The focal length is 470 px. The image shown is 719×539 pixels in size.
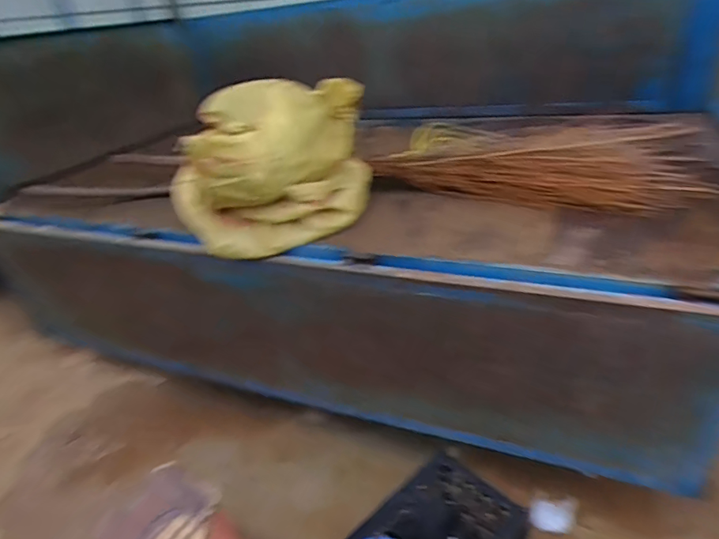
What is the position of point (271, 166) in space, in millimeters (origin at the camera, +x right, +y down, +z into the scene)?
(-238, -279, 1259)

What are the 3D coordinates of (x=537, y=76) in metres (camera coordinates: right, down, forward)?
(0.855, -0.927, 2.234)

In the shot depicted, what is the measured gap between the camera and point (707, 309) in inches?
37.68

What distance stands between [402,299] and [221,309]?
624 millimetres

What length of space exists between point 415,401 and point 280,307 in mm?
545

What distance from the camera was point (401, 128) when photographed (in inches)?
87.67

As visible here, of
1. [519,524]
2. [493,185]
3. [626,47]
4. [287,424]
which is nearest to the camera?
[519,524]

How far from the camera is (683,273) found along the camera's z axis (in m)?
1.069

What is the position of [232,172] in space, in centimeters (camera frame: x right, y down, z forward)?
(-32.8, -25.0, 120.2)

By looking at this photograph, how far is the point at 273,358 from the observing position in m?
1.604

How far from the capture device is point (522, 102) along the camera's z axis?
2.280m

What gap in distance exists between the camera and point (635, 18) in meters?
2.079

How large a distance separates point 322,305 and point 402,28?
1.406 metres

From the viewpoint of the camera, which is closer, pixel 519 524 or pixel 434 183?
pixel 519 524

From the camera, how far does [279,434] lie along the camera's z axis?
1714mm

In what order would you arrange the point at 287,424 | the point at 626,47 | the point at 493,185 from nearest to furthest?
the point at 493,185 < the point at 287,424 < the point at 626,47

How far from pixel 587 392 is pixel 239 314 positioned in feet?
3.417

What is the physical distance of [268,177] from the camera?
128.3cm

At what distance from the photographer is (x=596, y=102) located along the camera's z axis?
2247 millimetres

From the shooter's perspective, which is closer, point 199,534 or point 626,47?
point 199,534

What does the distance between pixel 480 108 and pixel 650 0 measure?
82.0 centimetres

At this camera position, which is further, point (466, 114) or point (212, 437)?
point (466, 114)

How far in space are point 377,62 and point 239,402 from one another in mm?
1594
